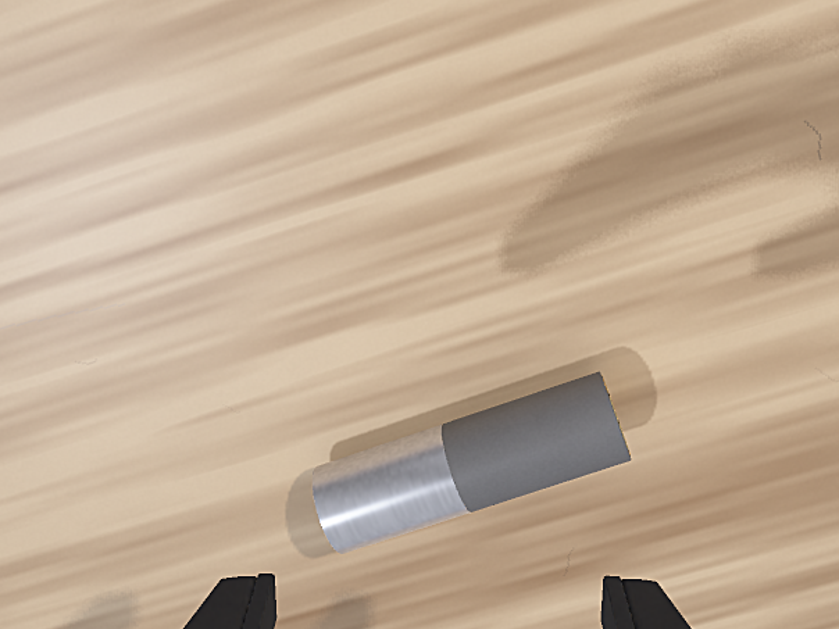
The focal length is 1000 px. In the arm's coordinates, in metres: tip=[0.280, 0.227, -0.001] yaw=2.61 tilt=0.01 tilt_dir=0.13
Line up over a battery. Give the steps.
Battery: at (468, 464)
Spot straight below the gripper: (445, 350)
Gap right in the picture ≈ 0.006 m
Gap up in the picture ≈ -0.018 m
Picture right, in the arm's axes = (cos(yaw), sin(yaw)) = (cos(2.61), sin(2.61)) = (-0.862, 0.507)
Picture up, in the arm's axes = (-sin(yaw), cos(yaw)) = (-0.507, -0.862)
Move = gap right * picture right + gap up * picture up = 0.006 * (-0.862, 0.507) + (-0.018) * (-0.507, -0.862) = (0.004, 0.019) m
Target = tip + move = (0.280, 0.227) + (0.004, 0.019) = (0.284, 0.246) m
Distance to move = sqrt(0.004^2 + 0.019^2) = 0.019 m
Already lined up (within 0.02 m)? 0.019 < 0.02, so yes
